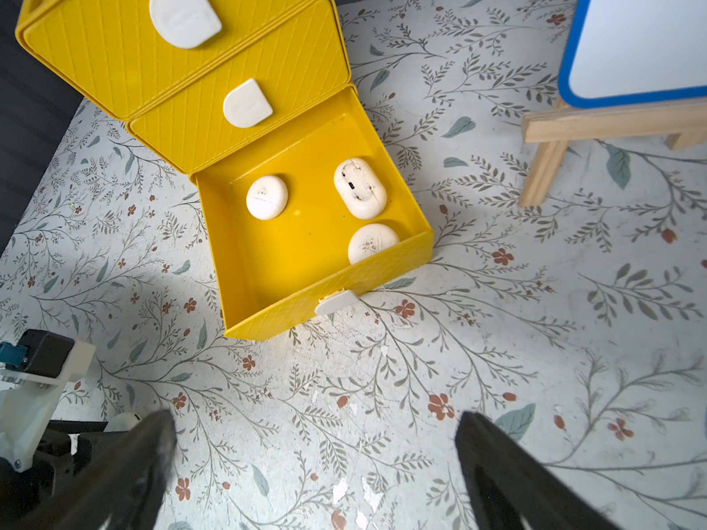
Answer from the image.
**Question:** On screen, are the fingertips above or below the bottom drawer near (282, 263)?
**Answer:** Below.

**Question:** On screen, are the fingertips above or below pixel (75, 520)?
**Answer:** Above.

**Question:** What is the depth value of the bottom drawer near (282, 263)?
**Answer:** Around 13.0 in.

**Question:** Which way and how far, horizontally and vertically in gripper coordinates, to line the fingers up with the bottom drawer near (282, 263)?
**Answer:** Left: 1.6 in, down: 2.6 in.

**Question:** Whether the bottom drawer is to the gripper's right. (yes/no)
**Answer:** No.

